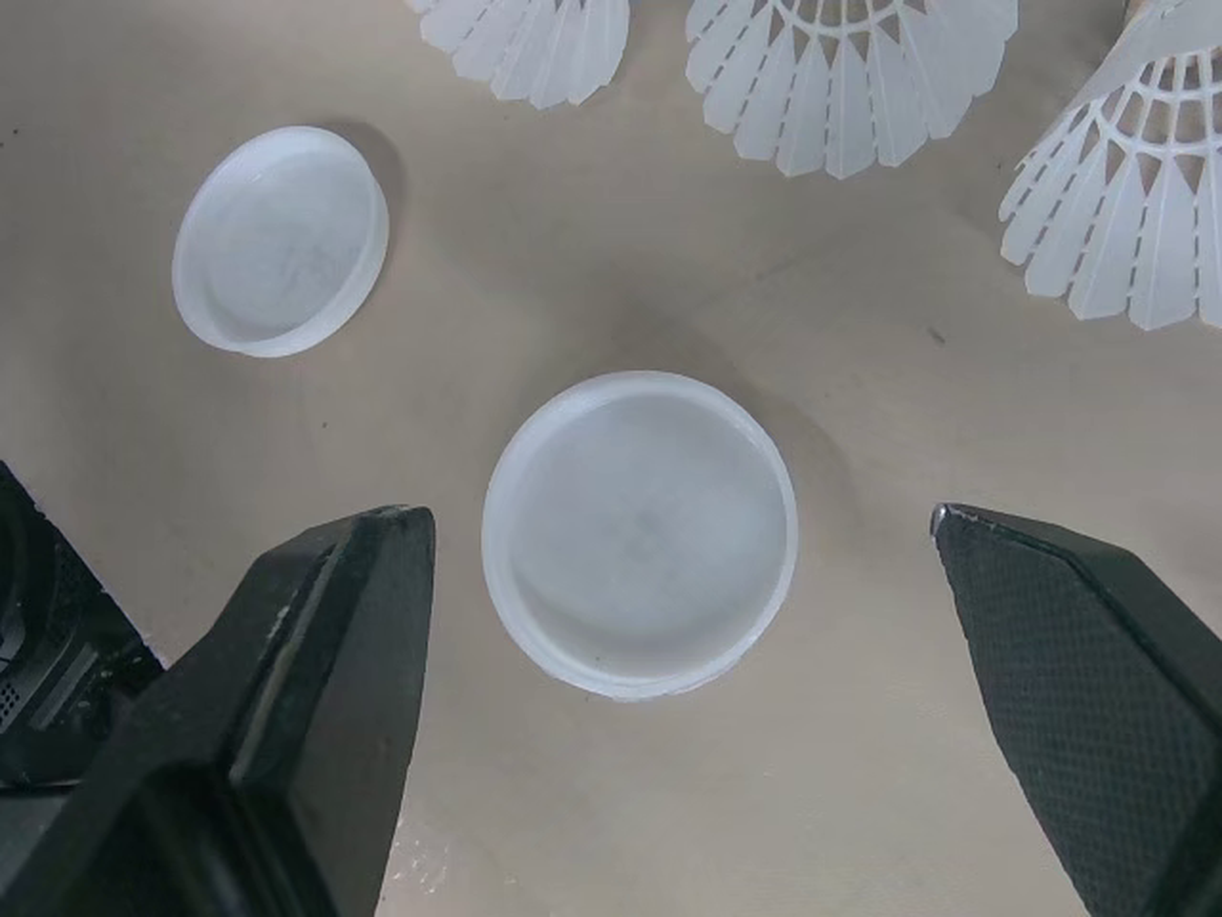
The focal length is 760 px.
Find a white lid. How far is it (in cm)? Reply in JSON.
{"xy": [642, 507], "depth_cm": 14.6}
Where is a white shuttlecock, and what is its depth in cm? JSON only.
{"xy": [837, 86], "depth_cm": 16.0}
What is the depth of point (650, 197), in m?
0.168
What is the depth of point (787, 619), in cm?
13.3
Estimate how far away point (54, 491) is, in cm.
20.1
